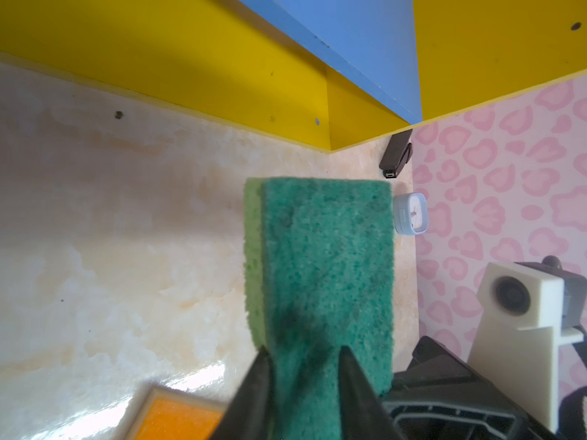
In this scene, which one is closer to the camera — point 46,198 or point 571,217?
point 46,198

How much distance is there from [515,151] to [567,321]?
613 mm

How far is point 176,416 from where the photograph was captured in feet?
0.213

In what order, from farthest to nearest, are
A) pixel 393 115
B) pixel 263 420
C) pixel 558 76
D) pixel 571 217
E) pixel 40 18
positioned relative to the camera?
pixel 571 217, pixel 393 115, pixel 558 76, pixel 40 18, pixel 263 420

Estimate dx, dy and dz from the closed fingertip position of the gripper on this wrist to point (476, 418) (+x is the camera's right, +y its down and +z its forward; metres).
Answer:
(0.093, 0.047, 0.031)

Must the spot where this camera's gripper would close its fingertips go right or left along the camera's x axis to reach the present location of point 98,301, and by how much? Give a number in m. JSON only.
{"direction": "left", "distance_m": 0.143}

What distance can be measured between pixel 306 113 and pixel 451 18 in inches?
7.38

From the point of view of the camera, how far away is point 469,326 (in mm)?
612

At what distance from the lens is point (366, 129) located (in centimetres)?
33.9

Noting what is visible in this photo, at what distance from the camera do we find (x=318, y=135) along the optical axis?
35.9 cm

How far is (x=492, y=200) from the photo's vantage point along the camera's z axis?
0.591 metres

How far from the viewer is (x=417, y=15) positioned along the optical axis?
11.29 inches

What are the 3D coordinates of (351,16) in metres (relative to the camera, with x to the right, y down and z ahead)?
(0.043, -0.141, 0.180)

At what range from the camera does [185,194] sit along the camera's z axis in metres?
0.230

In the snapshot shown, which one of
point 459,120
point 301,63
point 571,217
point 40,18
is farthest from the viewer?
point 459,120

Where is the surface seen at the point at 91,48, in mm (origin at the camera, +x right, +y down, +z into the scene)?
(-142, -113, 180)

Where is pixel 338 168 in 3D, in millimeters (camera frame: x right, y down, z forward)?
(77, -82, 414)

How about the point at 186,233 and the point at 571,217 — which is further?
the point at 571,217

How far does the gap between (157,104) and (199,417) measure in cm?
22.3

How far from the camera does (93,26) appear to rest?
18.1cm

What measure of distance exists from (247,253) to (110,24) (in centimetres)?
21.4

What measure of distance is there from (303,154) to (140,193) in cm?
21.4

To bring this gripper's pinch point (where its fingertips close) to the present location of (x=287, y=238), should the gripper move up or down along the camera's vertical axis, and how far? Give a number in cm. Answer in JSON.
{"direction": "up", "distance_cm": 4.5}

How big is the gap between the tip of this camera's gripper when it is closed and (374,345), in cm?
3.7

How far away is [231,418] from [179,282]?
0.186 metres

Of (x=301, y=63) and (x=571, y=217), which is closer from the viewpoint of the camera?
(x=301, y=63)

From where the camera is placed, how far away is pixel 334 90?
0.373 m
